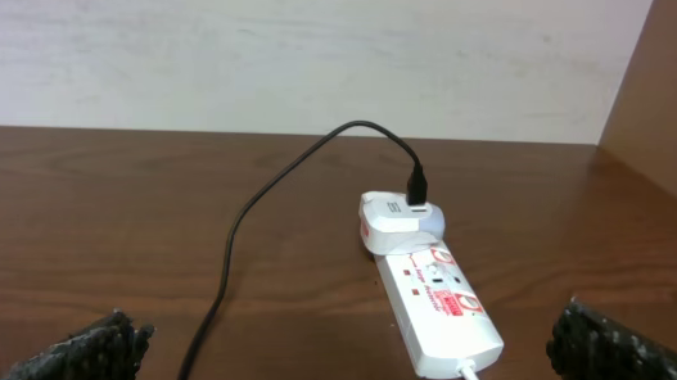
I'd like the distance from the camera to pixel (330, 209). 17.5 inches
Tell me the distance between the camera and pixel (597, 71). 24.6 inches
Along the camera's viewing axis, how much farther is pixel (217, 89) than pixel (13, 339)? 11.5 inches
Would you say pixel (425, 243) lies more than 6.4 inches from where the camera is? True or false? True
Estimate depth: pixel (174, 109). 22.4 inches
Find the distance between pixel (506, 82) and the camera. 24.3 inches
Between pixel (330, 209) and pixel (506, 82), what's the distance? 14.1 inches
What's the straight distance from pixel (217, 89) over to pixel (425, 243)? 14.4 inches
